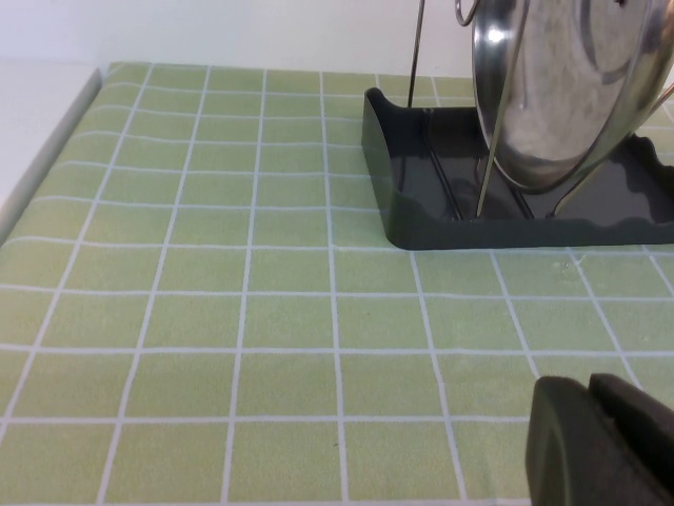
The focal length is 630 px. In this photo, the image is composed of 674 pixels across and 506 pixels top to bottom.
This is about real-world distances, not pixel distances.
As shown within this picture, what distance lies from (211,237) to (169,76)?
222 mm

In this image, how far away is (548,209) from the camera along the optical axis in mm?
427

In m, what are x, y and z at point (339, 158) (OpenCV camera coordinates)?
(0.005, -0.074, 0.458)

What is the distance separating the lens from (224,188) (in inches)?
16.63

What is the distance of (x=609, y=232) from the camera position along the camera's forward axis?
392mm

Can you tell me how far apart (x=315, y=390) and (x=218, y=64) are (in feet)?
1.183

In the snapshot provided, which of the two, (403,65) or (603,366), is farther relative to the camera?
(403,65)

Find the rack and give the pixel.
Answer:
(421, 206)

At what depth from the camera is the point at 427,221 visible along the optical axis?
37.1 cm

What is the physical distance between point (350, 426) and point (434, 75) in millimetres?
382

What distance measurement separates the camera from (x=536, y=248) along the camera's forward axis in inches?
15.37

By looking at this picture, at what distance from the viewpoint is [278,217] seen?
40.1 cm

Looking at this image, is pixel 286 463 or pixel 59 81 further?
pixel 59 81

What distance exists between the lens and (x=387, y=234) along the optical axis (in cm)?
39.1

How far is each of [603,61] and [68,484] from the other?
0.328 metres

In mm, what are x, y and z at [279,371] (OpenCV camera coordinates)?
(-26, 53, 308)

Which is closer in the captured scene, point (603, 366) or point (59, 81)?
point (603, 366)

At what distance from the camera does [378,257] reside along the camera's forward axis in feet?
1.236
